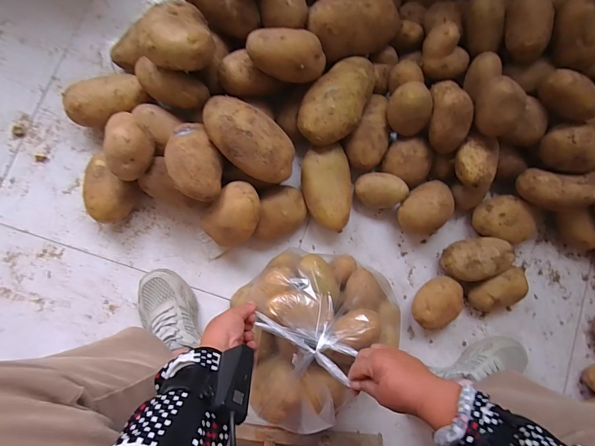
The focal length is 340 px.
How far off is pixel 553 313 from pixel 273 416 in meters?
0.62

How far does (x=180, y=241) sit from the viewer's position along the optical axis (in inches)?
27.32

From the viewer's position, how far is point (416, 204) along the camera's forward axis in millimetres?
622

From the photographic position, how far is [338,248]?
0.70 m

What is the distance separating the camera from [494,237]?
25.90 inches

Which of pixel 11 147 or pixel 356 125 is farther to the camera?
pixel 11 147

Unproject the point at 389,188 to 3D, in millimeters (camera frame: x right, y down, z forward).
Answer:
(179, -66, 645)

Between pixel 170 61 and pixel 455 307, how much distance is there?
2.164 feet

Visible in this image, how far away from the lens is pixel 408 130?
63.7 centimetres

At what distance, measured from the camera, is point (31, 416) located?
276mm

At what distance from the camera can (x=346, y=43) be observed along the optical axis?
61.9 centimetres

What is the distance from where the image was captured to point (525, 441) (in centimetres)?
27.6

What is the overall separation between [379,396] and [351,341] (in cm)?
10.8

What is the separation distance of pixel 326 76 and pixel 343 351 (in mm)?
480

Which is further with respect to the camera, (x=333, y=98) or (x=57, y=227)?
(x=57, y=227)

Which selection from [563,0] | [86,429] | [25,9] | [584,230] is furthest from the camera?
[25,9]

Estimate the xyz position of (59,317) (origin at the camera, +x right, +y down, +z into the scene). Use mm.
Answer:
(-457, 183, 670)

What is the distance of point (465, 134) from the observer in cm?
60.2

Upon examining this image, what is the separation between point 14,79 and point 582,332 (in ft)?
4.29

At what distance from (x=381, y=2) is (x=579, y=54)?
1.160 ft

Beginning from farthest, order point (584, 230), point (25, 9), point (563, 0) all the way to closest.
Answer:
1. point (25, 9)
2. point (584, 230)
3. point (563, 0)

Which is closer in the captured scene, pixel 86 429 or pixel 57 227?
pixel 86 429

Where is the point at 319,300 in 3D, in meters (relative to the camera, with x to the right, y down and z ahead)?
(0.035, 0.122, 0.527)
